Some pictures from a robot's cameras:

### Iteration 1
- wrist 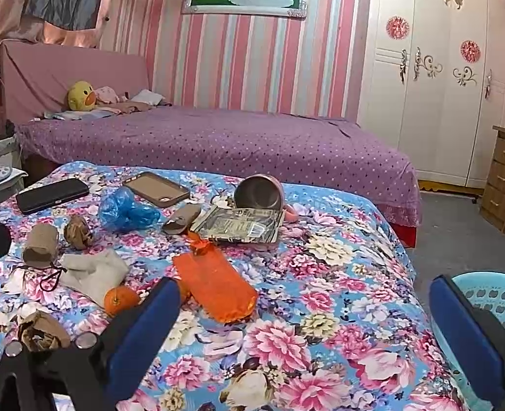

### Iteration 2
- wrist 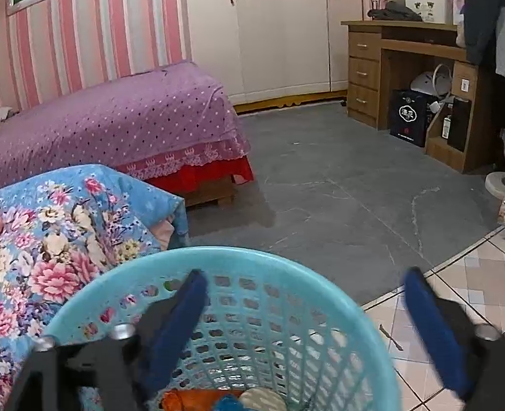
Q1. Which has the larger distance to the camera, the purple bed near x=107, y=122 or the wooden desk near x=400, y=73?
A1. The wooden desk.

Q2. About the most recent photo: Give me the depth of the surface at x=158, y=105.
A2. Approximately 3.1ft.

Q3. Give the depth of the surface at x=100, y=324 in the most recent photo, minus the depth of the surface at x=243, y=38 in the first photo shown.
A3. -8.3ft.

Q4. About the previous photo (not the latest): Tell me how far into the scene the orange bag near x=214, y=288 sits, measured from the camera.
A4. Approximately 1.0ft.

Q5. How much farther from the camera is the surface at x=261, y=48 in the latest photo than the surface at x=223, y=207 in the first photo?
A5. 5.5ft.

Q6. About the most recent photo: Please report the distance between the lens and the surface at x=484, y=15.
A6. Approximately 2.4ft.

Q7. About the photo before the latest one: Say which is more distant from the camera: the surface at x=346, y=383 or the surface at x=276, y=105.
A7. The surface at x=276, y=105.

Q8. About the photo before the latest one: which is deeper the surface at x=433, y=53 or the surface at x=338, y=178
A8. The surface at x=433, y=53.

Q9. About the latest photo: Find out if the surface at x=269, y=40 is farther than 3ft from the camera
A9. Yes.

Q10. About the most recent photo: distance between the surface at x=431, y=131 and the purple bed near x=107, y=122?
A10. Approximately 5.1ft.

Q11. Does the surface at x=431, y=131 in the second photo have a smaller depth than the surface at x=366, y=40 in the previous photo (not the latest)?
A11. Yes.

